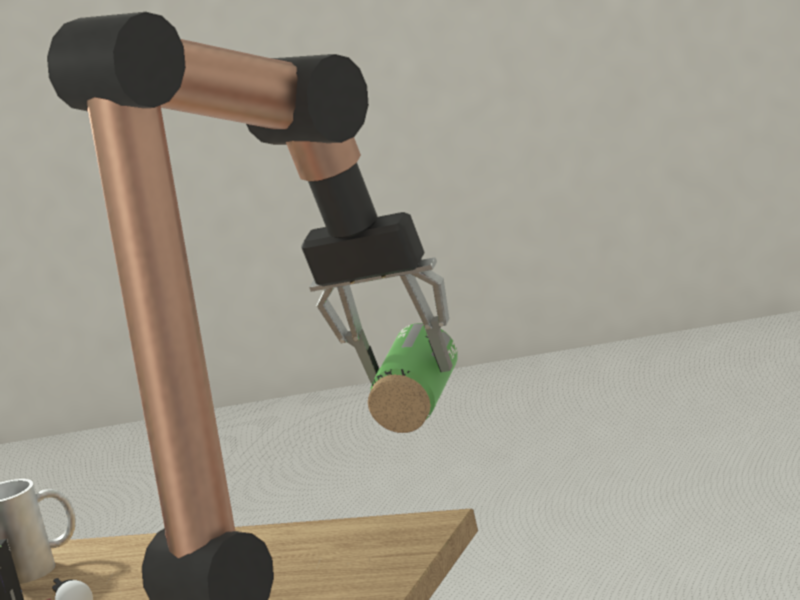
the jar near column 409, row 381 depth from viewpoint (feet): 7
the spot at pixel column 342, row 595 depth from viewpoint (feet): 8
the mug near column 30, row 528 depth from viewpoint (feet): 9
